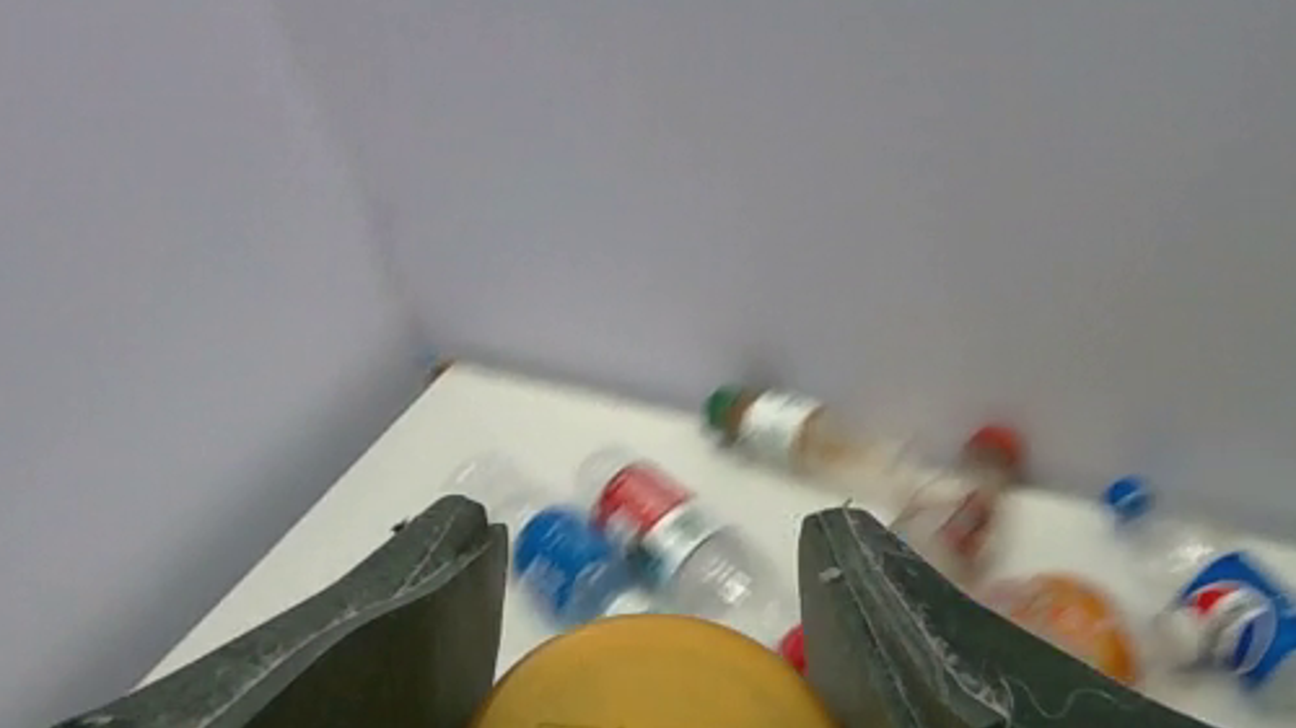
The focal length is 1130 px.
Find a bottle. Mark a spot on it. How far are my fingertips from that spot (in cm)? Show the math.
Where the fingertips would meet: pixel (648, 522), depth ≈ 14.9 cm
Bottle: pixel (1240, 625), depth ≈ 63.2 cm
Forward = object depth - fingertip depth = 63.2 - 14.9 = 48.3 cm
Right of the fingertips ≈ 32.5 cm
Down from the fingertips ≈ 11.8 cm
Total distance = √(forward² + right² + down²) = √(48.3² + 32.5² + 11.8²) = 59.4 cm
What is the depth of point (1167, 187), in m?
0.634
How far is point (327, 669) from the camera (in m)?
0.087
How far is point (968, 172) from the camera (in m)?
0.688
